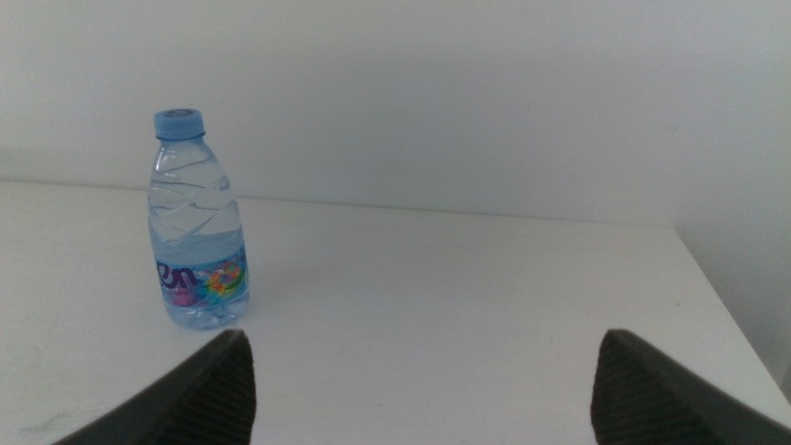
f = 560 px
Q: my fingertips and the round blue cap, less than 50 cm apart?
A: yes
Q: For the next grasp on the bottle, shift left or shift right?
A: left
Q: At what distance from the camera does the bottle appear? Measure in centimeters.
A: approximately 39.8 cm
